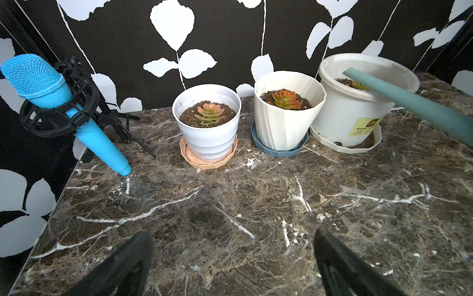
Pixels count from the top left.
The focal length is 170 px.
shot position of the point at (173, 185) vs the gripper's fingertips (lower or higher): Higher.
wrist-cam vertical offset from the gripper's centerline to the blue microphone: Up 5.6cm.
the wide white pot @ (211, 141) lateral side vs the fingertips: Left.
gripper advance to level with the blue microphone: 14.9cm.
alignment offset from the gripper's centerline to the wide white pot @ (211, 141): Left 3.8cm; down 4.3cm.
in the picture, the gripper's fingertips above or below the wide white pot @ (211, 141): Below.
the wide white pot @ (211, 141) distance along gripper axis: 20.6cm.
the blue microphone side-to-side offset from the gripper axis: Left 23.5cm.
